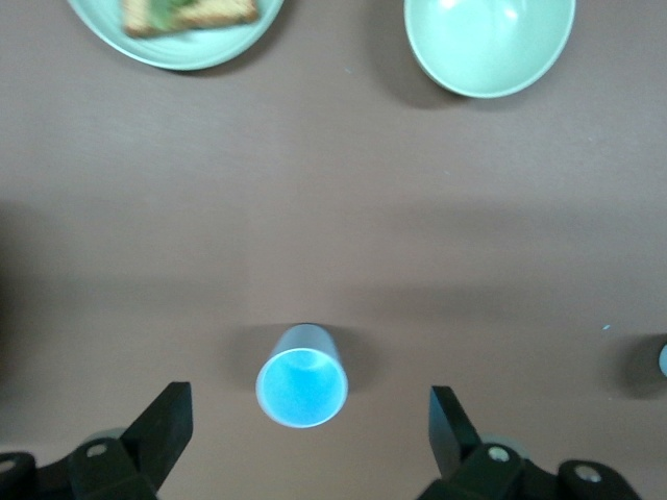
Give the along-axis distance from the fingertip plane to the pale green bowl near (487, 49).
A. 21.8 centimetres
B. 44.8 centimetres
A.
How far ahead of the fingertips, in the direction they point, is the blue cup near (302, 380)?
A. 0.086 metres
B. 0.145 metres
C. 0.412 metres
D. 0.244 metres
D.
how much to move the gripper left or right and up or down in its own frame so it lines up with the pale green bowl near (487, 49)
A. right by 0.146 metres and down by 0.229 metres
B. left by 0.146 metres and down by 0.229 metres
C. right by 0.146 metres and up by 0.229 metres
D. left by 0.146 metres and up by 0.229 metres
C.
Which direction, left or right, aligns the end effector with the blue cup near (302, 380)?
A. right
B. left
B.
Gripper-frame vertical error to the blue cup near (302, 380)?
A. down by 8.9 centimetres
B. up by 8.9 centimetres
A.
